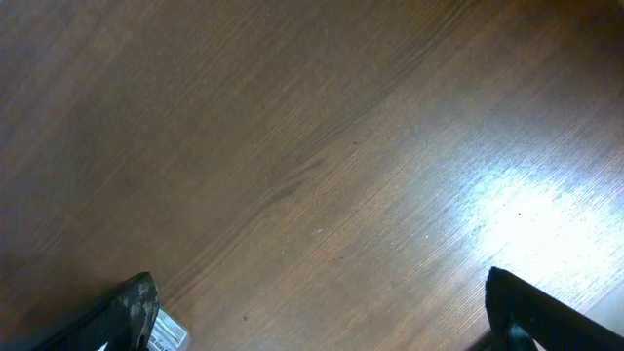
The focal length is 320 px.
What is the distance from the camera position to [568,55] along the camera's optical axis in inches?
14.76

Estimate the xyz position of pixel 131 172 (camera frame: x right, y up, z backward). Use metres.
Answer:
(-0.228, 0.003, -0.402)

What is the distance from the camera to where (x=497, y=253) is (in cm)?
39.8

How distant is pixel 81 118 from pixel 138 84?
0.288ft

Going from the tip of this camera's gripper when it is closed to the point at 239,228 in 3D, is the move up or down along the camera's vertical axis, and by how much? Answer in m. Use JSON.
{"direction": "down", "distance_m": 0.035}

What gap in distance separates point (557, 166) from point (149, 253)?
528 mm

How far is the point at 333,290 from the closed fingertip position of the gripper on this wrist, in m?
0.336

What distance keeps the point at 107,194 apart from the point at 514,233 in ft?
1.710

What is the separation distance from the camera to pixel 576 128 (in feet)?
1.253

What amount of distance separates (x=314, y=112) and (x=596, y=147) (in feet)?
1.140

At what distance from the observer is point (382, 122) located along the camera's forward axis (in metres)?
0.389

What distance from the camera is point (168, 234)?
408 millimetres

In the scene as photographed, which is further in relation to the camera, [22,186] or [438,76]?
[22,186]

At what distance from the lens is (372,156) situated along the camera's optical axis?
39.3 cm

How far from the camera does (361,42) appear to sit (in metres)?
0.381

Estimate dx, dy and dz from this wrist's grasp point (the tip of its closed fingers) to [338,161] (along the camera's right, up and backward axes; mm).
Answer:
(37, 51, -299)

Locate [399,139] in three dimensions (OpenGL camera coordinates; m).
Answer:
(0.111, 0.043, -0.390)

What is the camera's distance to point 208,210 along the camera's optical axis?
0.404 metres

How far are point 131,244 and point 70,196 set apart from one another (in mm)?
100

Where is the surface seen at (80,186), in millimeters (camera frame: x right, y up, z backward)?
(-296, -16, -406)

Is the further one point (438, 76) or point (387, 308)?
point (387, 308)

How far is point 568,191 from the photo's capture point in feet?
1.276

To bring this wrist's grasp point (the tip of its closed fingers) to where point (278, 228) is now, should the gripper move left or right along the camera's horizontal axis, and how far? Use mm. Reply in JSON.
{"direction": "left", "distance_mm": 39}

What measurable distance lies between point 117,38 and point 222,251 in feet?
0.974
